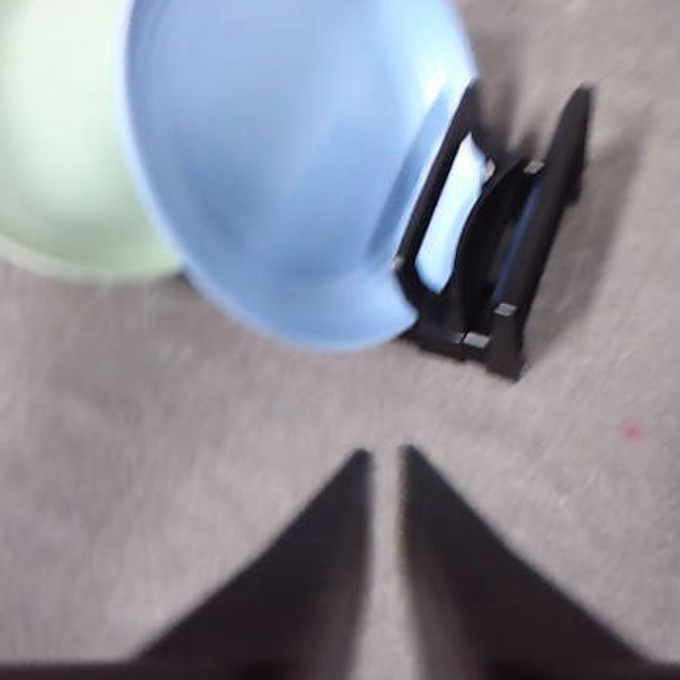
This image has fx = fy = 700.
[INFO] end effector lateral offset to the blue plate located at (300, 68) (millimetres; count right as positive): -39
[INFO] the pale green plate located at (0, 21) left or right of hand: left
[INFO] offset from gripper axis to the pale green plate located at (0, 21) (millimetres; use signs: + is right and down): -183, -75
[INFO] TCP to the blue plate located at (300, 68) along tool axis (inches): 9.3
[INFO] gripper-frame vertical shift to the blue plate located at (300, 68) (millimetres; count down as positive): -55
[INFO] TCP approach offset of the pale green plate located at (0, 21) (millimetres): 261
